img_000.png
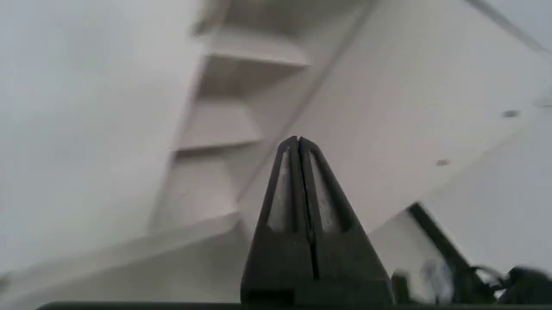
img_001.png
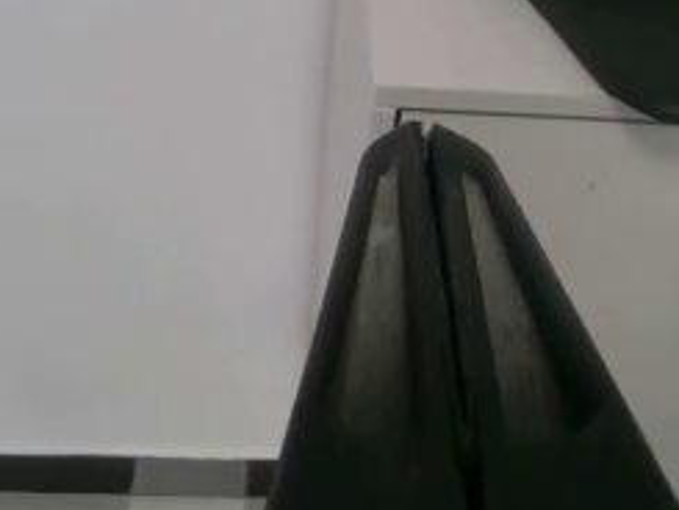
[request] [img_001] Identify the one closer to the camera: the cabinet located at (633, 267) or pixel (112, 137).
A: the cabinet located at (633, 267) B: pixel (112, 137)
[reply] A
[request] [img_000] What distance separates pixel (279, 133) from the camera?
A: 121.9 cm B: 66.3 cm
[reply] B
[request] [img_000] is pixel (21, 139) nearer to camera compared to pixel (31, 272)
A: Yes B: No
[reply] A
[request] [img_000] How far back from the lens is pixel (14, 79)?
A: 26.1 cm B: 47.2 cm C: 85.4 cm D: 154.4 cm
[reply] A
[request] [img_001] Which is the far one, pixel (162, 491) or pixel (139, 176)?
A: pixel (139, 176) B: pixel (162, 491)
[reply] B
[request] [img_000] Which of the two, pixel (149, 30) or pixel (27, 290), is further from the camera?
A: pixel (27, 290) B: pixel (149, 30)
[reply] A
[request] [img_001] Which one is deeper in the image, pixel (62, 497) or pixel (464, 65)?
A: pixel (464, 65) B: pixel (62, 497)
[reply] B
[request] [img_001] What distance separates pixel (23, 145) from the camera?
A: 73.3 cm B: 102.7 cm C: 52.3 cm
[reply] A
